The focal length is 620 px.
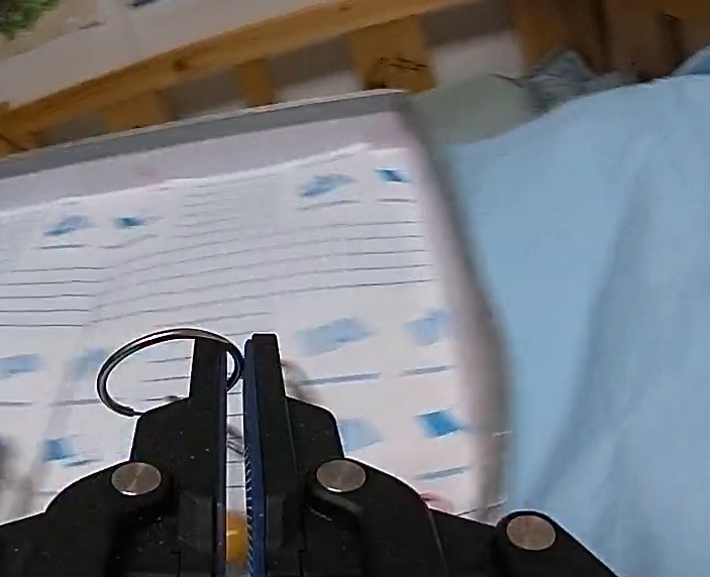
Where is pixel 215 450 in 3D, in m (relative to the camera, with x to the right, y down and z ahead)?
(-0.020, 0.025, 0.091)

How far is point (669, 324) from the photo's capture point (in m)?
0.184

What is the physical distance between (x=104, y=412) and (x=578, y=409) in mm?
175

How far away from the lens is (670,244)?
20.8 centimetres

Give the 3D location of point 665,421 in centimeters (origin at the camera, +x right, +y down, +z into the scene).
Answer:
(9.1, 4.0, 16.2)

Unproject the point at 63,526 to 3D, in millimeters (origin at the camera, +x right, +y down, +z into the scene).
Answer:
(-34, 30, 66)

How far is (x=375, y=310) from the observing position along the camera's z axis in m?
0.255

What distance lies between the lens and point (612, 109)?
0.286 meters

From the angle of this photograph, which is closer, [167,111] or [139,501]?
[139,501]

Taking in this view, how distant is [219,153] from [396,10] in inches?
26.48

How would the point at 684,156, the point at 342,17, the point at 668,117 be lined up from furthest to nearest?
1. the point at 342,17
2. the point at 668,117
3. the point at 684,156

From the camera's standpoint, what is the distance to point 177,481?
0.084 metres

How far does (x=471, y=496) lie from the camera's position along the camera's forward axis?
192 mm

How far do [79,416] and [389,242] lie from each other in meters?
0.153

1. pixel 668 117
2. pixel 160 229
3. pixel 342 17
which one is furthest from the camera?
pixel 342 17

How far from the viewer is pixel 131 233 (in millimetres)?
313

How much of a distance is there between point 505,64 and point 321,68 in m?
0.306

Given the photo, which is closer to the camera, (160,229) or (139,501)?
(139,501)

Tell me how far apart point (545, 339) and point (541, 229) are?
55 mm

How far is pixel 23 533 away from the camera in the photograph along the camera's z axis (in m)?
0.068

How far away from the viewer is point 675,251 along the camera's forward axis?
20.4 cm

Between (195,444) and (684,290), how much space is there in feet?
0.554

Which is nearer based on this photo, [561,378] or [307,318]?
[561,378]
